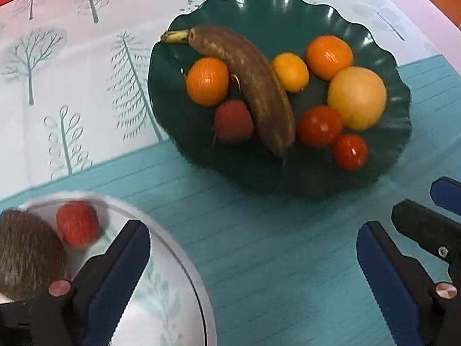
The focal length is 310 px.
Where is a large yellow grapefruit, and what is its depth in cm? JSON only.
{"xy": [356, 98], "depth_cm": 23.8}
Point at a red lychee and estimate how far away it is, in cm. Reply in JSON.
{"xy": [233, 122], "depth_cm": 22.9}
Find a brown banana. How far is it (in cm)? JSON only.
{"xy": [247, 82], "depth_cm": 24.2}
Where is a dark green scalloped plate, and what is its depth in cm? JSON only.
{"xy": [281, 11], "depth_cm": 32.2}
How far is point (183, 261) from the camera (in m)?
0.202
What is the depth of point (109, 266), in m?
0.085
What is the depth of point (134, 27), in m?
0.310
